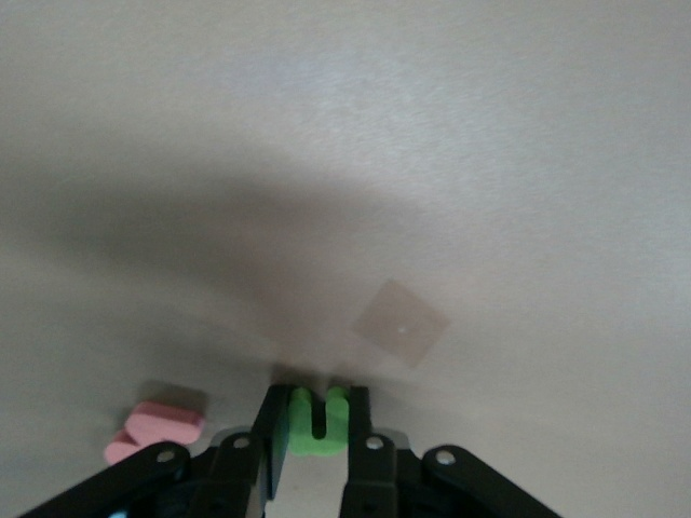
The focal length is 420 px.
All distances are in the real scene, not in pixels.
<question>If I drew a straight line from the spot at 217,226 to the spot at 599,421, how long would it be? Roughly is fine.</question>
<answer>They're about 0.17 meters apart.</answer>
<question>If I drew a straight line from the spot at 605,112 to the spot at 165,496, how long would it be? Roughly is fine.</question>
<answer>They're about 0.18 meters apart.</answer>
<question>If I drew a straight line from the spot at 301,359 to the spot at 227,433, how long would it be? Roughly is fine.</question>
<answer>They're about 0.04 meters apart.</answer>
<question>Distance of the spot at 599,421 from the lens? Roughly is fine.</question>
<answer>0.18 meters or so.</answer>
